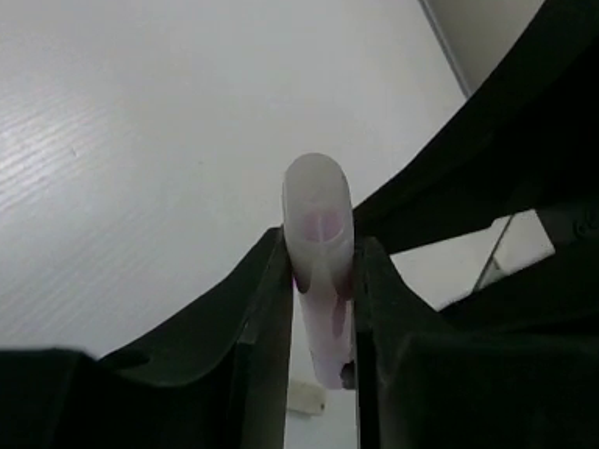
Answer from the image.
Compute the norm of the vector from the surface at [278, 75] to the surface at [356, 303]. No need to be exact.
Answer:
16 in
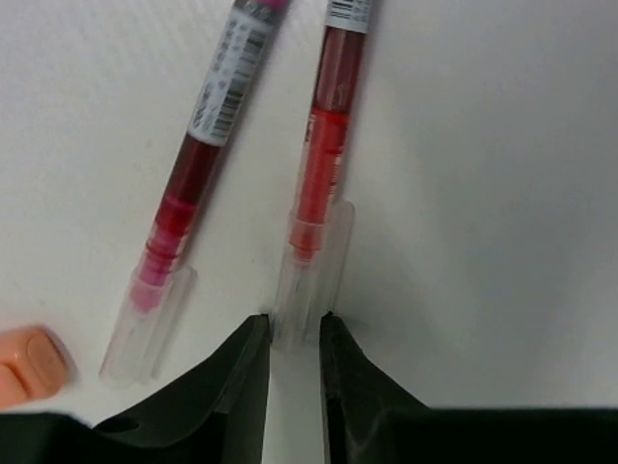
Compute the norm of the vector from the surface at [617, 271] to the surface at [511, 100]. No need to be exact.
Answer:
2 in
